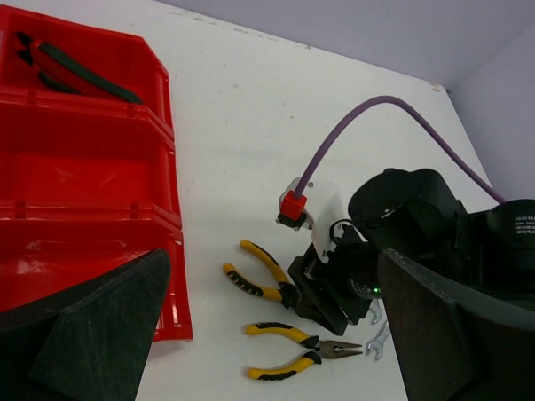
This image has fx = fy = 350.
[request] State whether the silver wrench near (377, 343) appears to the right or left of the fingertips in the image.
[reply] right
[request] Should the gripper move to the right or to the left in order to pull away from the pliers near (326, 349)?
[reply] left
